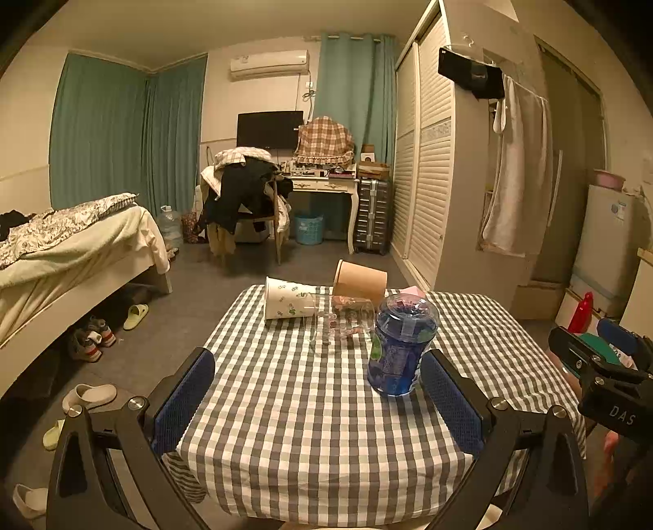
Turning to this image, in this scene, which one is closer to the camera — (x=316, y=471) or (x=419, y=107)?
(x=316, y=471)

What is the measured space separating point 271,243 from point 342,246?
715 mm

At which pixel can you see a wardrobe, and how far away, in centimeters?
(429,163), 143.8 centimeters

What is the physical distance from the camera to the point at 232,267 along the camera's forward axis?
1.92 meters

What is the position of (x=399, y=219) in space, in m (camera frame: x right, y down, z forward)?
(0.749, -0.545, 2.162)

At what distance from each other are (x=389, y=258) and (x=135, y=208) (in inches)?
80.31

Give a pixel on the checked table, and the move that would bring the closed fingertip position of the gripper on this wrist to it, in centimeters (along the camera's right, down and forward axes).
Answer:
(309, 428), offset (-0.7, 11.8, 9.5)

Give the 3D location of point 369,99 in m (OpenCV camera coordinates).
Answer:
(0.540, -1.871, 2.077)

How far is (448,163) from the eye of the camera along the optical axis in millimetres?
1103

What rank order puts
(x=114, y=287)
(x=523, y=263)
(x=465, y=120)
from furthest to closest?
(x=523, y=263)
(x=114, y=287)
(x=465, y=120)

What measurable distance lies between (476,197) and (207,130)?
285.9cm

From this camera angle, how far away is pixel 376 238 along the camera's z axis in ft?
7.46

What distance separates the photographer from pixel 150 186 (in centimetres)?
272.9

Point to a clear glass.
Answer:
(343,322)

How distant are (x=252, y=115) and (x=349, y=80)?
43.79 inches

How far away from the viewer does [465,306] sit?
461mm

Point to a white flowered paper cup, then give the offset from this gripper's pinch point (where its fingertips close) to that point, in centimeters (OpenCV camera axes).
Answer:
(285, 301), offset (-4.8, -0.1, 25.4)

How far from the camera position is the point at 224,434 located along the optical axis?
209 mm

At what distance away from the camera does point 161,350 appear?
0.98 meters

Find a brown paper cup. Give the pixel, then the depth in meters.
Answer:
[361, 279], 0.409 meters

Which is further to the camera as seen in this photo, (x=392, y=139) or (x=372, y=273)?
(x=392, y=139)

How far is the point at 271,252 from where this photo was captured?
2288 millimetres

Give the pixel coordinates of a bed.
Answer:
[61, 252]
